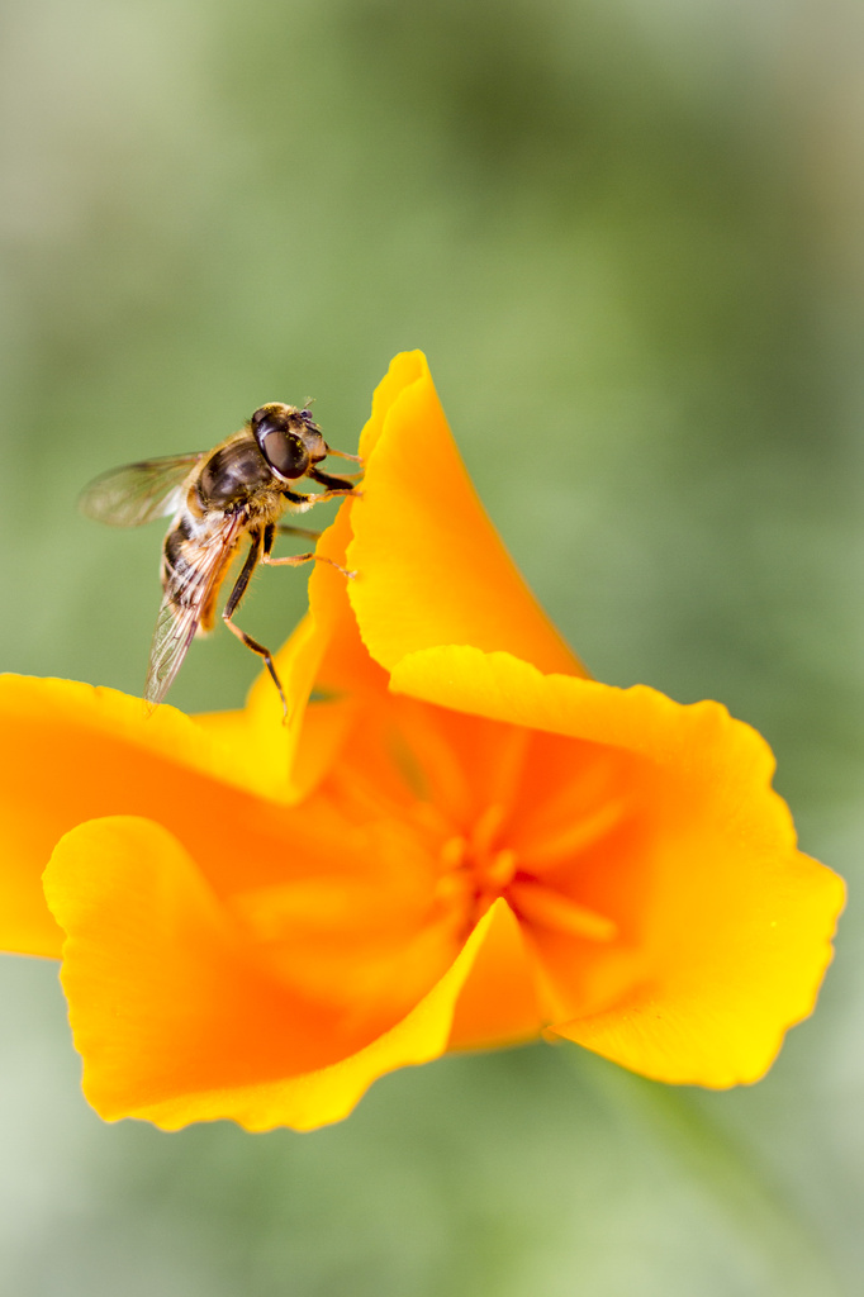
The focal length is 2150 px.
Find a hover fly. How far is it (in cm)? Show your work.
Location: (218, 523)
Endpoints: (146, 697), (295, 409)
Span in pixels = √((295 − 146)² + (697 − 409)²) = 324 px
True span ≈ 1.3 cm
Depth = focal length × true span / span in pixels = 2150 × 1.3 / 324 = 8.6 cm
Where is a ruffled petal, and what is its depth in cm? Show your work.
Location: (205, 996)
Endpoints: (46, 892), (365, 1089)
Span in pixels = √((365 − 46)² + (1089 − 892)²) = 375 px
True span ≈ 1.3 cm
Depth = focal length × true span / span in pixels = 2150 × 1.3 / 375 = 7.5 cm
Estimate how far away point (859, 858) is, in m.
0.112
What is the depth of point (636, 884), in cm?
7.9
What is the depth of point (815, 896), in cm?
6.8
